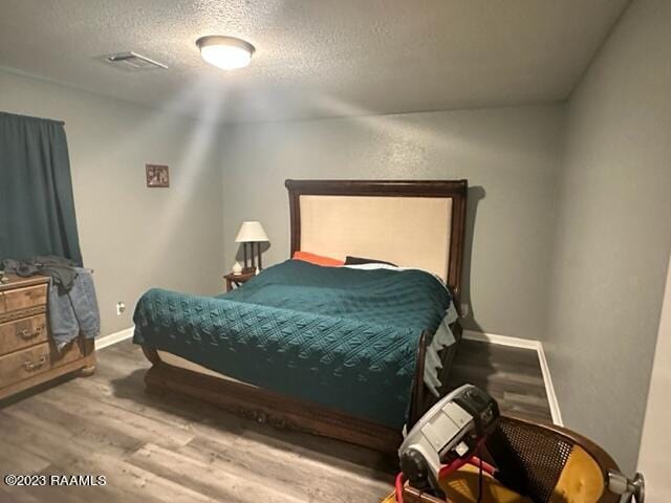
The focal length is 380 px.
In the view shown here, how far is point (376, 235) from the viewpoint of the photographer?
13.0 feet

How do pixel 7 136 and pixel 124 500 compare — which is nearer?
pixel 124 500

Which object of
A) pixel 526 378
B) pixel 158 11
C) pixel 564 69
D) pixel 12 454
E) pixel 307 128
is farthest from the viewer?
pixel 307 128

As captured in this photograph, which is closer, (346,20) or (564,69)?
(346,20)

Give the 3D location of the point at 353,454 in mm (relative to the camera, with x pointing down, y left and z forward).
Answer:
(1131, -102, 2127)

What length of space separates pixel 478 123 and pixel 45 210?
374 centimetres

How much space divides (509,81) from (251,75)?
1827mm

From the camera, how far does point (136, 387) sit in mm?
2824

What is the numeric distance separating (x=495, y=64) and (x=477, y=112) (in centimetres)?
122

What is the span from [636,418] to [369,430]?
1.28m

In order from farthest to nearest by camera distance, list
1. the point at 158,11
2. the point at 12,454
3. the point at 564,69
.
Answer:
the point at 564,69
the point at 12,454
the point at 158,11

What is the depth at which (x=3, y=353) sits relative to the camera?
2.49 metres

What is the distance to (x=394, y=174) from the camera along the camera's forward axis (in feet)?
12.9

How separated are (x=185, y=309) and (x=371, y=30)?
6.41ft

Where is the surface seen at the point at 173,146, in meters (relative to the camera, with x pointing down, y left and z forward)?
(-1.14, 1.75, 4.12)

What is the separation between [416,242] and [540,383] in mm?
1602

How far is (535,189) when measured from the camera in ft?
11.3

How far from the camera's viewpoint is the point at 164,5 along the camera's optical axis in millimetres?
1680

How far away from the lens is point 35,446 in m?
2.15

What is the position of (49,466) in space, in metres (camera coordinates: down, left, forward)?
(1.13, 1.49, 2.00)

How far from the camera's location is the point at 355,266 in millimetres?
3742

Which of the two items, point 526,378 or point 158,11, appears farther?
point 526,378

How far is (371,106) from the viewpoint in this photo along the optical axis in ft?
11.6
